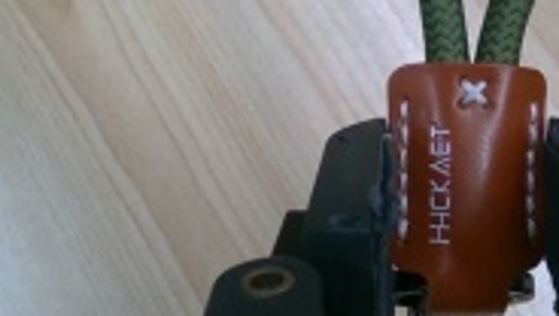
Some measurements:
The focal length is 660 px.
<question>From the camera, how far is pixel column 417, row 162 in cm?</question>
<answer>I'd estimate 9.2 cm.</answer>
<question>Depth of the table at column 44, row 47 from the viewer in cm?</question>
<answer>23.9 cm.</answer>
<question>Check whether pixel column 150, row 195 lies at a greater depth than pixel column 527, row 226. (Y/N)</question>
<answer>Y</answer>
